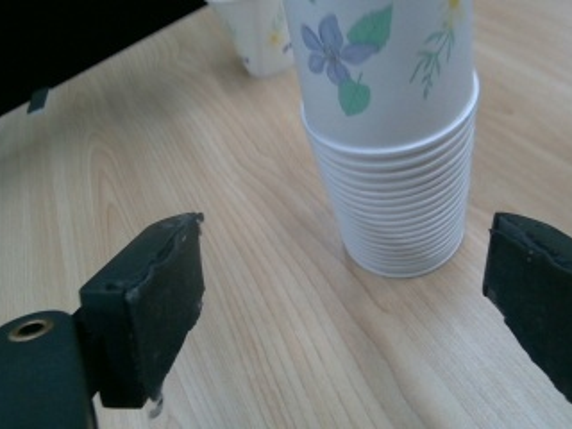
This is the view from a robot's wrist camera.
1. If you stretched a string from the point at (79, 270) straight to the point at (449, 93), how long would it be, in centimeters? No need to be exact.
I'd say 28 cm.
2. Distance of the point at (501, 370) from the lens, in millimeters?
Around 174 mm.
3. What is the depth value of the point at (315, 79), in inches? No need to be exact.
I'd estimate 5 in.
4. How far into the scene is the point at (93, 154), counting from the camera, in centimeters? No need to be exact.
Estimated at 38 cm.
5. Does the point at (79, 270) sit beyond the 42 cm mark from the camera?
No
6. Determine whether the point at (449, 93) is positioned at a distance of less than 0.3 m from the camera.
Yes
